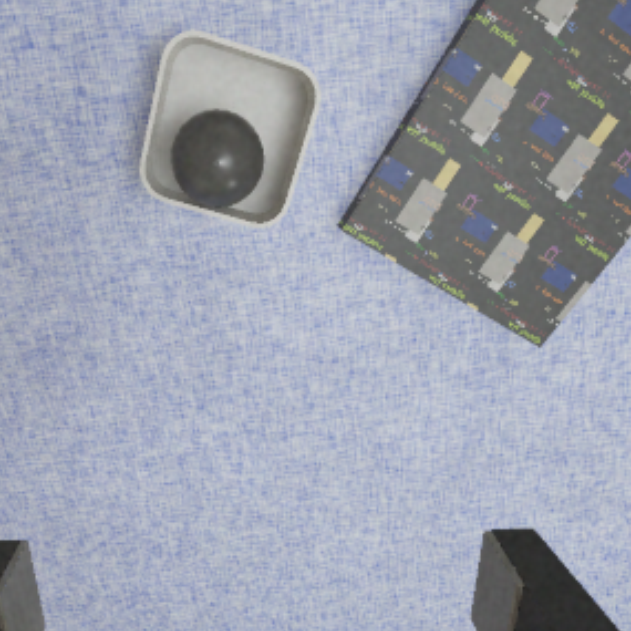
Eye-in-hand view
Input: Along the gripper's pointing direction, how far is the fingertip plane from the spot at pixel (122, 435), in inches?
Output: 12.5 in
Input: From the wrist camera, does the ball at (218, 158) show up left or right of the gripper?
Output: Left
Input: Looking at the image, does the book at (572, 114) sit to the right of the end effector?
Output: Yes
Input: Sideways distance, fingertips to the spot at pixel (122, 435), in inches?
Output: Left 3.9 in
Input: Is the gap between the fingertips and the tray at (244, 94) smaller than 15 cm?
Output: No
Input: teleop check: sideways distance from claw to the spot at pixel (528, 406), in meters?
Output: Right 0.222 m
